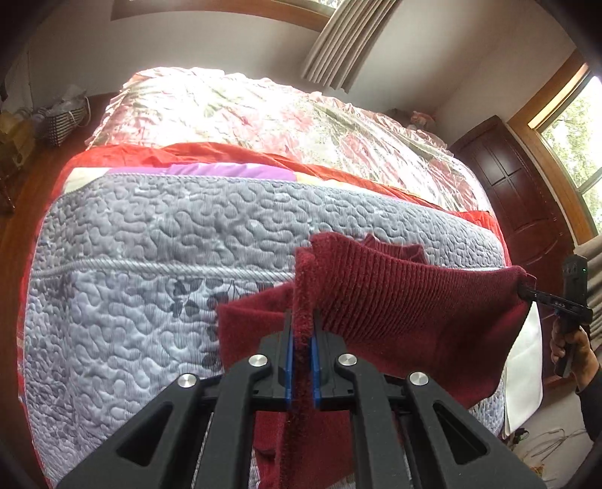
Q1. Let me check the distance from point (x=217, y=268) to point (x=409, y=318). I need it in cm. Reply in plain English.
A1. Measured in 3D, the distance from point (x=217, y=268) to point (x=409, y=318) is 22.1 cm.

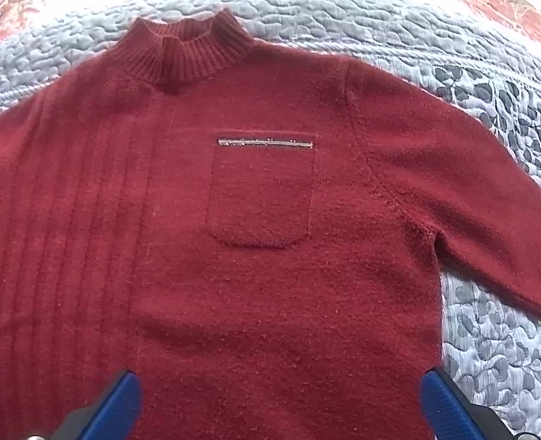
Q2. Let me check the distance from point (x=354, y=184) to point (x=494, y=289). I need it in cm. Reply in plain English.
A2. Measured in 3D, the distance from point (x=354, y=184) to point (x=494, y=289) is 17.3 cm.

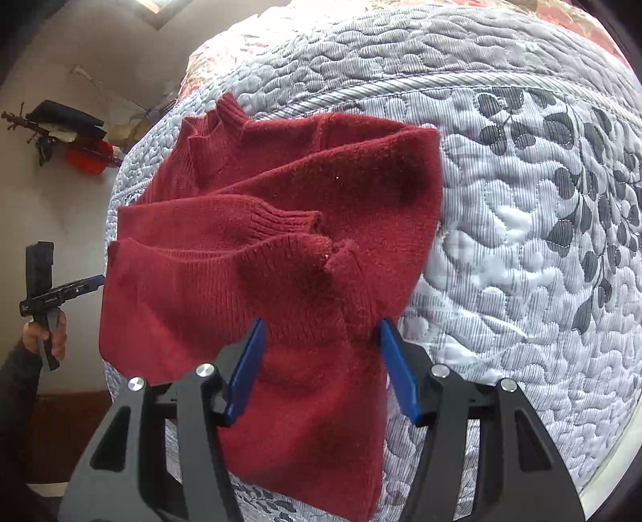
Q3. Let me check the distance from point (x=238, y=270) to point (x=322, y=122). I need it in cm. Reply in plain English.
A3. Measured in 3D, the distance from point (x=238, y=270) to point (x=322, y=122) is 12.3 cm.

